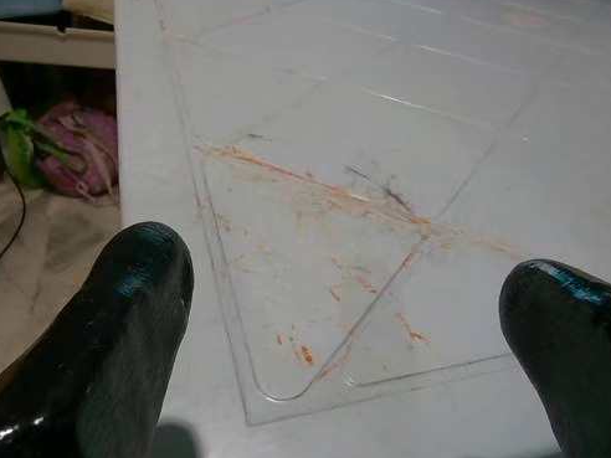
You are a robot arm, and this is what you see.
The point at (x=532, y=169) to the point at (x=54, y=339), how far in millimeters? Leave out the unit. -> 260
The point at (x=592, y=94) to the point at (x=49, y=336), how far in millimeters? Leave out the unit. -> 405
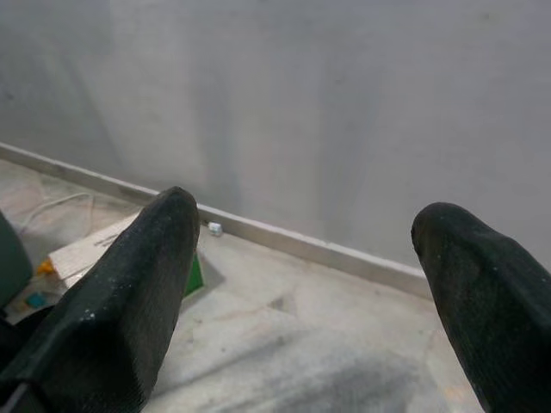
The point at (x=319, y=217) to the point at (x=64, y=58), how far in millimeters? Leave out the unit. -> 743
The point at (x=483, y=374) to the point at (x=280, y=210), how far in millimeters? Leave out the unit. -> 836
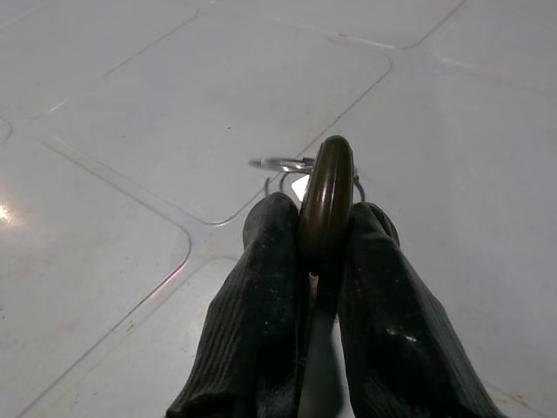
The point at (x=490, y=147) to the point at (x=324, y=267), how far in millimeters? Leave out the unit. -> 74
The point at (x=530, y=367) to the point at (x=147, y=125), how far in millimeters? Leave out the unit. -> 143
